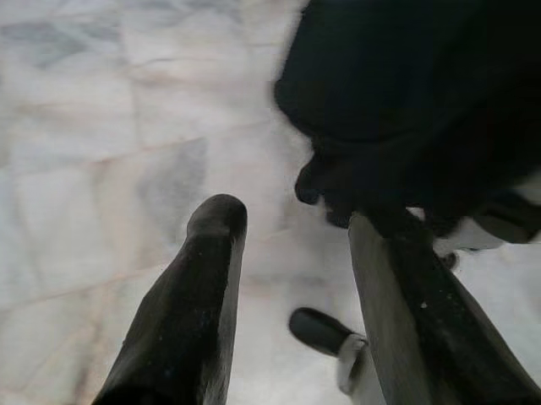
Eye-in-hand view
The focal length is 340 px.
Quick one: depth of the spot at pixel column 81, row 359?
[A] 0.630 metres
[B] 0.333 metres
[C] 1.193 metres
[A]
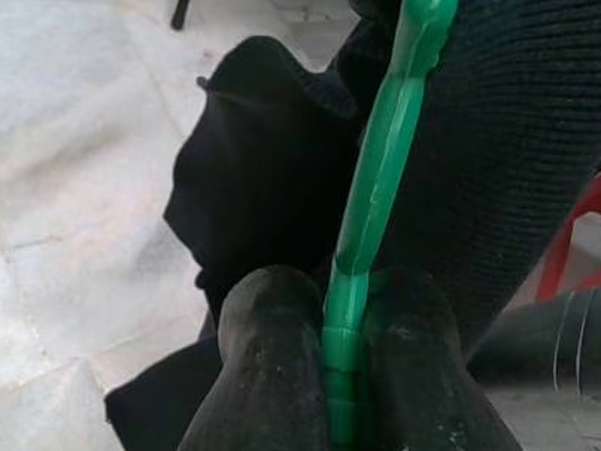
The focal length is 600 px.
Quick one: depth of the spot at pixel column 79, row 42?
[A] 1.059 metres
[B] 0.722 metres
[A]
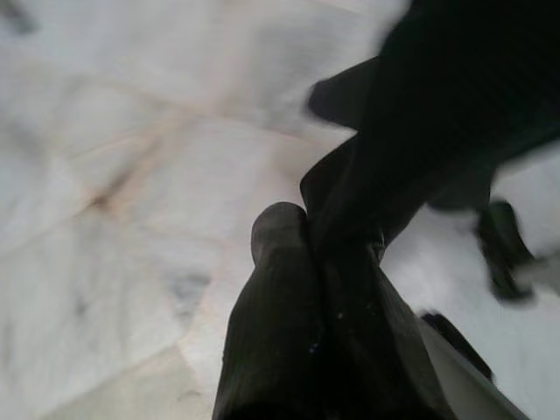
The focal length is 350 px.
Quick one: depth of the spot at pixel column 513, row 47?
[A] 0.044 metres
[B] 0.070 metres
[B]
